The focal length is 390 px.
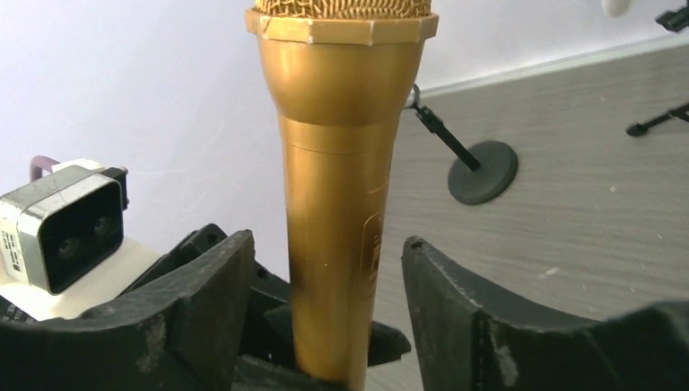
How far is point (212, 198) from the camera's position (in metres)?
0.731

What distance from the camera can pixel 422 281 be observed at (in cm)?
11.9

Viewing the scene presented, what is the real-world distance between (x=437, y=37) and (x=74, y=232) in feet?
2.287

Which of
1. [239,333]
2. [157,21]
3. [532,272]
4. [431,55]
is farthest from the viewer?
[431,55]

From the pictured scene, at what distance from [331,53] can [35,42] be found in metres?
0.685

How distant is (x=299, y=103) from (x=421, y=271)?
0.062 meters

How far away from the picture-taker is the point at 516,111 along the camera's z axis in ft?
2.076

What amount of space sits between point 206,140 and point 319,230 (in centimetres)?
65.2

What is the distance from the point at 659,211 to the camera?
41.4 cm

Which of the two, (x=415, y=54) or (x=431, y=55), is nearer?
(x=415, y=54)

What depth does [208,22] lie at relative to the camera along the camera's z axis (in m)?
0.707

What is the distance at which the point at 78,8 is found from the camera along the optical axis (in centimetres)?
59.2

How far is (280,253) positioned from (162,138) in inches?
12.80

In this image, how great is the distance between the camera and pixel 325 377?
15.8 cm

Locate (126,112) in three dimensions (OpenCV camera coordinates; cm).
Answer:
(-36.8, -13.9, 63.9)

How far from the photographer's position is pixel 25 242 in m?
0.149

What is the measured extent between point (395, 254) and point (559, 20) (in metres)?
0.434

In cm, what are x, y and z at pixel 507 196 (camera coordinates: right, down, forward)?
(23.2, 0.1, 55.9)

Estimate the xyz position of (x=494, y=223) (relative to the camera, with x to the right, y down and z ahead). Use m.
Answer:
(0.212, 0.039, 0.553)

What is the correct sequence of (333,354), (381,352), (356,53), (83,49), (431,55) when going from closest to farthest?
(356,53)
(333,354)
(381,352)
(83,49)
(431,55)

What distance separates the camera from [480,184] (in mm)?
586

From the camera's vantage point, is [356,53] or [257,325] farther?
[257,325]

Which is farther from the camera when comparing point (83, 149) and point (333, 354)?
point (83, 149)
